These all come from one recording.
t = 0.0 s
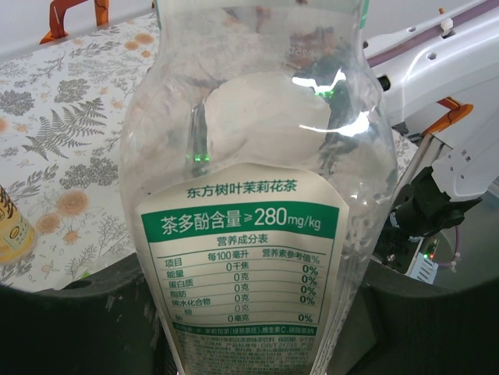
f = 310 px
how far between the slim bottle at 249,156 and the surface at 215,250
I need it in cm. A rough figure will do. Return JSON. {"answer_cm": 2}
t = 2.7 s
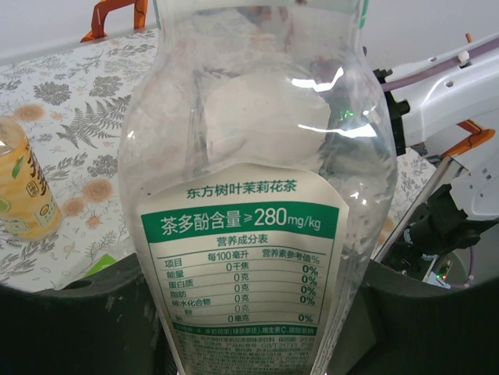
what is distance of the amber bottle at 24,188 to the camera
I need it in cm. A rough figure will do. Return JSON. {"answer_cm": 32}
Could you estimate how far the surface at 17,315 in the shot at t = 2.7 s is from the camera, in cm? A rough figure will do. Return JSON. {"answer_cm": 4}
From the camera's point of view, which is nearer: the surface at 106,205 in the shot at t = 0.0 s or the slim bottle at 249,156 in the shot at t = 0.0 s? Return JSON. {"answer": "slim bottle at 249,156 in the shot at t = 0.0 s"}
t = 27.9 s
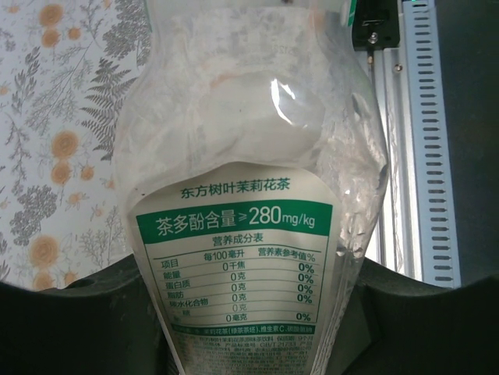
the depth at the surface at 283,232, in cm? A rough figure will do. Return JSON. {"answer_cm": 6}
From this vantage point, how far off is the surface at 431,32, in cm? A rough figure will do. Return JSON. {"answer_cm": 40}
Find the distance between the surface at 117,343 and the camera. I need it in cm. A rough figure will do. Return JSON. {"answer_cm": 6}
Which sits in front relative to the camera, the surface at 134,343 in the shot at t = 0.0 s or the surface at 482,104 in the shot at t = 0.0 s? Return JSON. {"answer": "surface at 134,343 in the shot at t = 0.0 s"}
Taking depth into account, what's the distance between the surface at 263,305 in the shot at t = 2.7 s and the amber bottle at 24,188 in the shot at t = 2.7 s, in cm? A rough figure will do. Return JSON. {"answer_cm": 34}
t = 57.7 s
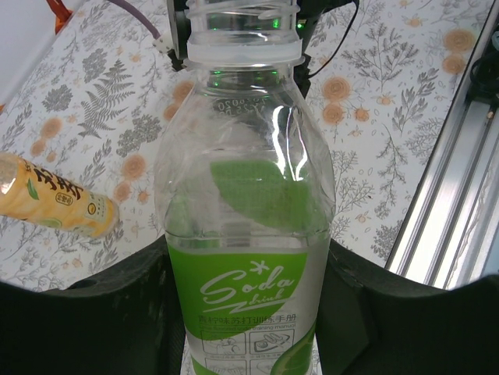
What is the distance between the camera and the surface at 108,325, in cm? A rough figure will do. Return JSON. {"answer_cm": 6}
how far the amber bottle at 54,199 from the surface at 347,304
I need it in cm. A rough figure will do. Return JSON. {"answer_cm": 35}
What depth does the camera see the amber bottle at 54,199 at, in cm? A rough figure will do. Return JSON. {"answer_cm": 34}
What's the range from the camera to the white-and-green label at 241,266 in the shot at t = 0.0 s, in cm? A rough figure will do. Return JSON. {"answer_cm": 7}
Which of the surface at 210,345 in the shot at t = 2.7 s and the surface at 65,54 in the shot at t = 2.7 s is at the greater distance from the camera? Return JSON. {"answer": "surface at 65,54 in the shot at t = 2.7 s"}
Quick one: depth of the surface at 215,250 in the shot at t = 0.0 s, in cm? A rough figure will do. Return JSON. {"answer_cm": 7}
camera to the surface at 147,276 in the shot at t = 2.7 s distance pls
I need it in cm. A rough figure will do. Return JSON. {"answer_cm": 7}
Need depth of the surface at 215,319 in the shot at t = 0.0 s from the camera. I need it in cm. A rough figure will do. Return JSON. {"answer_cm": 8}
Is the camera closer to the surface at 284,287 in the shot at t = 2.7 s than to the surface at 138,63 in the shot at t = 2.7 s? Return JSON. {"answer": true}
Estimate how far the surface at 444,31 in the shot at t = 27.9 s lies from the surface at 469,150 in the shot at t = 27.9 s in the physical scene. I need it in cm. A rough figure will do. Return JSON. {"answer_cm": 16}
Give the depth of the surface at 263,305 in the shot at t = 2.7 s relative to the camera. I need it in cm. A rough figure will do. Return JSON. {"answer_cm": 8}
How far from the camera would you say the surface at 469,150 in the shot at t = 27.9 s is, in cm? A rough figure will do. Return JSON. {"answer_cm": 36}
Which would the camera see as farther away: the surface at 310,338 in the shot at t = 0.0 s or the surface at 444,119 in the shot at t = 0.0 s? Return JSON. {"answer": "surface at 444,119 in the shot at t = 0.0 s"}
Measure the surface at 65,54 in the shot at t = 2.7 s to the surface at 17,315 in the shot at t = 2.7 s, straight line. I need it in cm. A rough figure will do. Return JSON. {"answer_cm": 72}
